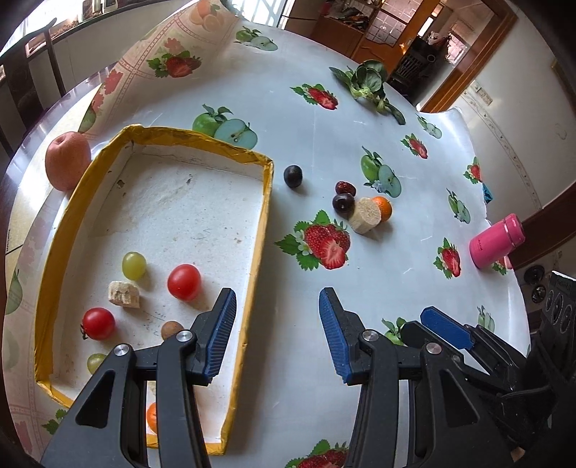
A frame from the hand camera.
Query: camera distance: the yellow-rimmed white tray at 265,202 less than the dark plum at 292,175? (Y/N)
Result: Y
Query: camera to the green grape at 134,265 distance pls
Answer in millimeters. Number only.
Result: 166
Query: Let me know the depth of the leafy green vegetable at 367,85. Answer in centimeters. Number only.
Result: 37.1
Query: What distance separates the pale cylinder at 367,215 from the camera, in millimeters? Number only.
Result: 256
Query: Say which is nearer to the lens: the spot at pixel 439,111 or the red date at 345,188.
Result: red date at 345,188
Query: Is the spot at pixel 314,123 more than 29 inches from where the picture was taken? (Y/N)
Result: N
